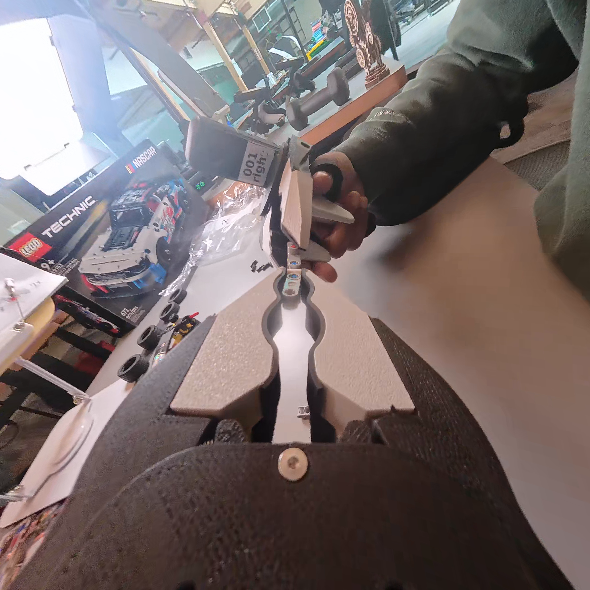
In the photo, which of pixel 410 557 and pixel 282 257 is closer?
pixel 410 557

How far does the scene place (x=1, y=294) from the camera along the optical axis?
1.180 ft

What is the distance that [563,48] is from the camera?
8.85 inches

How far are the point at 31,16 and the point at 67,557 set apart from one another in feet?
2.377

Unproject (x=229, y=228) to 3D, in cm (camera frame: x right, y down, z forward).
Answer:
(-15.5, -15.8, 58.9)

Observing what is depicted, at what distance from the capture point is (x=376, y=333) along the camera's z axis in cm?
8.9

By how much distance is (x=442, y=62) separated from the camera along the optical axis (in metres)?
0.268

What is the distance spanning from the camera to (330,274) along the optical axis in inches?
8.14

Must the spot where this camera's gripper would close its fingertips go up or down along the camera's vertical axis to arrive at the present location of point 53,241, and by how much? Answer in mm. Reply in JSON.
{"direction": "up", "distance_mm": 89}

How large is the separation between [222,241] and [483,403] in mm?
560

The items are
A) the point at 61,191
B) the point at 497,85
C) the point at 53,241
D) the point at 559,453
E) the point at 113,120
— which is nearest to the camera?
the point at 559,453

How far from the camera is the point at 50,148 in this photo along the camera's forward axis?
548mm

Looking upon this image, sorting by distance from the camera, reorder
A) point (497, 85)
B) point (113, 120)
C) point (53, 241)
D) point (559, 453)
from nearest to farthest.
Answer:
point (559, 453) < point (497, 85) < point (53, 241) < point (113, 120)

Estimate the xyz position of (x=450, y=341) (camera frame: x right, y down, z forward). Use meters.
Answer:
(0.115, 0.035, 0.184)

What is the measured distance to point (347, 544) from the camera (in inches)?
1.59

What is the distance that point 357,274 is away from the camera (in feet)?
0.934

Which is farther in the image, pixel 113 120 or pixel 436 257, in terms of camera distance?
pixel 113 120

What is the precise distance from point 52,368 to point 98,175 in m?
1.430

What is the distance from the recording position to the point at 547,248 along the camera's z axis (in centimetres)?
18.4

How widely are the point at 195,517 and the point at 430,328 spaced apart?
201 millimetres

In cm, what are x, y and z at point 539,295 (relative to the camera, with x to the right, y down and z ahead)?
(16.9, 0.1, 17.1)

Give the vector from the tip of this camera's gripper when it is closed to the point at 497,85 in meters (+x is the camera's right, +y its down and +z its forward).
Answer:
(0.214, -0.207, 0.109)

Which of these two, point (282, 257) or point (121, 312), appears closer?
point (282, 257)

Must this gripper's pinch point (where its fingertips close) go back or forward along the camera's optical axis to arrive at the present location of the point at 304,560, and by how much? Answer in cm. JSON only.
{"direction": "back", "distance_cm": 11.4}

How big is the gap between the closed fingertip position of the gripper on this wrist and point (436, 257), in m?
0.163

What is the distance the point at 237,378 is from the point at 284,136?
0.836 metres

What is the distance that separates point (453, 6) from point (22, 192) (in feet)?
17.634
